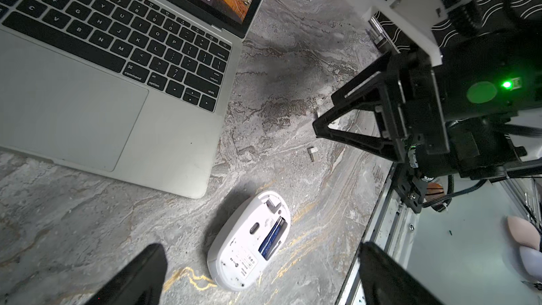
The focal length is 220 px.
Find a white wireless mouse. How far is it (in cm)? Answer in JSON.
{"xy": [253, 235], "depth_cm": 21.9}
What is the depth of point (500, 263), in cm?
51.6
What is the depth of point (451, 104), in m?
0.172
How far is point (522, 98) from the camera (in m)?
0.150
